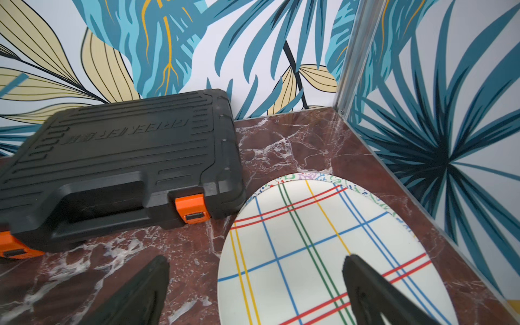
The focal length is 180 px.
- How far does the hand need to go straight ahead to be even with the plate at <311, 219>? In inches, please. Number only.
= 5.8
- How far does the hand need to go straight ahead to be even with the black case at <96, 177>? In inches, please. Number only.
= 6.0
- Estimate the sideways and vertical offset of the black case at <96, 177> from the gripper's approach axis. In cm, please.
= 22.2 left / 4.6 down
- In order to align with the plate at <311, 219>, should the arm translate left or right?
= right
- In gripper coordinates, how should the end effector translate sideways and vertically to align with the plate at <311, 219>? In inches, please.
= 3.3 right / 4.3 down
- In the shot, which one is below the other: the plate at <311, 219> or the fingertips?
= the fingertips
